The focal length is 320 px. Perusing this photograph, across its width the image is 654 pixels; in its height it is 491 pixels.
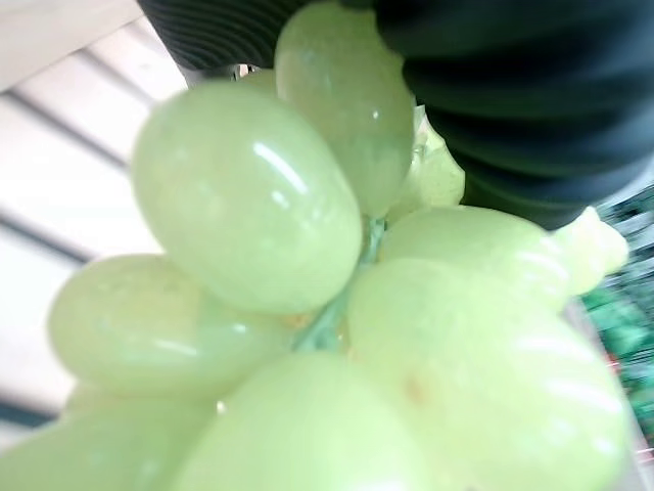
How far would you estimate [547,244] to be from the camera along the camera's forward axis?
0.08 m

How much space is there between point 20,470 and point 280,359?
5.9 centimetres

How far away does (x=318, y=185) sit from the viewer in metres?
0.07

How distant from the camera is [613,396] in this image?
72 mm

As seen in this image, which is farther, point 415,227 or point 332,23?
point 415,227

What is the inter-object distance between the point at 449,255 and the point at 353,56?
1.98 inches

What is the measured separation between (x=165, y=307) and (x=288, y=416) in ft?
0.12

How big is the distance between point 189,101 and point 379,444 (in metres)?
0.08

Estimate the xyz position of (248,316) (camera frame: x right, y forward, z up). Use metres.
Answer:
(-0.021, 0.077, -0.013)

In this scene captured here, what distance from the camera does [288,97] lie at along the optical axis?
0.08m

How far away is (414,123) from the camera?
0.08 metres

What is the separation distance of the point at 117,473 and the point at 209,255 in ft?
0.15

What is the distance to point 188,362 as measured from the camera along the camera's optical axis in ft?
0.23

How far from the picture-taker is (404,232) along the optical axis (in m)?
0.09

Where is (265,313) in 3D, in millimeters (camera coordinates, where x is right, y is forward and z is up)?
(-16, 76, -12)

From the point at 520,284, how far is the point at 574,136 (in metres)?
0.04

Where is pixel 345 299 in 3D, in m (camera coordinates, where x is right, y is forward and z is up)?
(0.003, 0.083, -0.009)

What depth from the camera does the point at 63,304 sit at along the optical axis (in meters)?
0.08

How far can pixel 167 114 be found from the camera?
6.4 cm

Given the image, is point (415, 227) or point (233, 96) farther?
point (415, 227)
